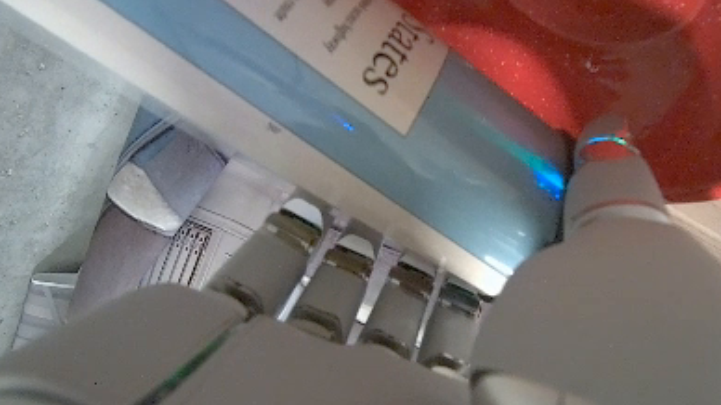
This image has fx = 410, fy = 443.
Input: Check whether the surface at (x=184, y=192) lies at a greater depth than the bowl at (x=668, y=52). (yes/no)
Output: yes
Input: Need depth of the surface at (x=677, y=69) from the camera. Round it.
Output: 15 cm
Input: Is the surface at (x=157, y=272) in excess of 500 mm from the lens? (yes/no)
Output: yes
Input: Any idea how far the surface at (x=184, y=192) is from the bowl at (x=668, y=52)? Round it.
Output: 61 cm
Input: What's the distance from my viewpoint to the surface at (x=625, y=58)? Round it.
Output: 17 cm
